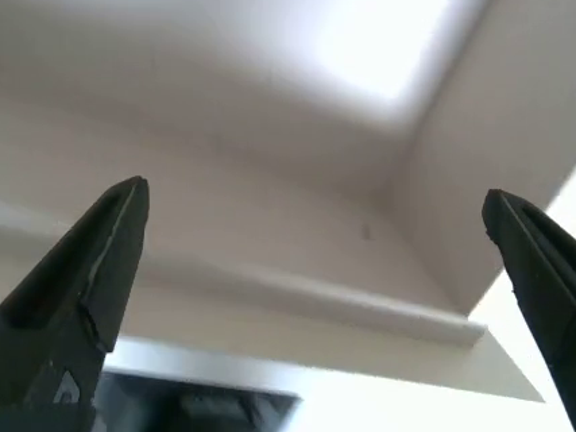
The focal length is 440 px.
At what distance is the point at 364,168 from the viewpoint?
0.33 metres

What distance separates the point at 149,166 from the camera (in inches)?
9.88

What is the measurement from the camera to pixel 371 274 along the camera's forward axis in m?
0.23

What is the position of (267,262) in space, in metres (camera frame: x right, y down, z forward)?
(-0.009, 0.022, 0.209)

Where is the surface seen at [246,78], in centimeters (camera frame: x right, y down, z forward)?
(-2.8, -9.2, 29.6)

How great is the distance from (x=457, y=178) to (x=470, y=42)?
93 mm

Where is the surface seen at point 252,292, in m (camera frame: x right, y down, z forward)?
(-0.015, 0.033, 0.196)

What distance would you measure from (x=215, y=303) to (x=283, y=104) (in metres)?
0.17

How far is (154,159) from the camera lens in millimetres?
262

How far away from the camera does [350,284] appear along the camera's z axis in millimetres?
216

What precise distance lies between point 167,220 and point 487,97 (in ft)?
0.64

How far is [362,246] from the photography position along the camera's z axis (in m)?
0.26

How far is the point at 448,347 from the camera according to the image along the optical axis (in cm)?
22.6

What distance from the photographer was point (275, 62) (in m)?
0.30

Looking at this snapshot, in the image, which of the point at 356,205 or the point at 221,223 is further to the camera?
the point at 356,205

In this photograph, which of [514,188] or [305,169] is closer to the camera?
[514,188]

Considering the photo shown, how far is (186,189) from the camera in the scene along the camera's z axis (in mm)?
246

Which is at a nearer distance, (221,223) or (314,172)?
(221,223)

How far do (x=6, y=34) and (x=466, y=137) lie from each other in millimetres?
279

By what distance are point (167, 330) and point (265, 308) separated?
0.05 meters

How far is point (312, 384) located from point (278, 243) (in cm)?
7.3
